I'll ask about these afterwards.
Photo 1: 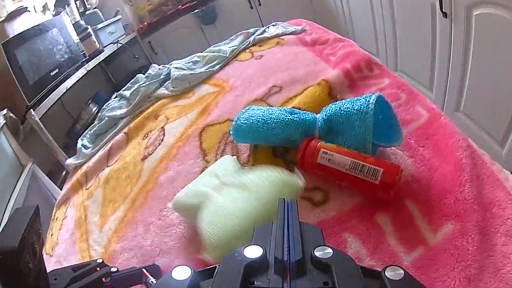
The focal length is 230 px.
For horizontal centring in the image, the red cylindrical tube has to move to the left.
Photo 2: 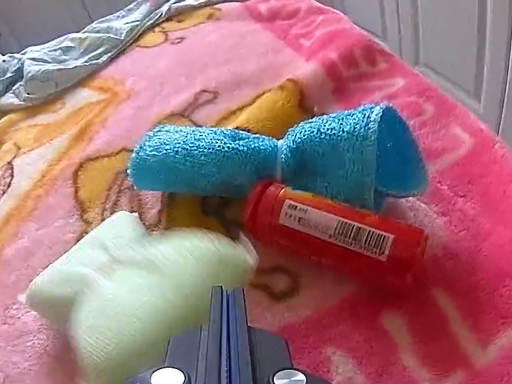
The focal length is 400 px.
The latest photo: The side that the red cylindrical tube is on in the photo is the right.
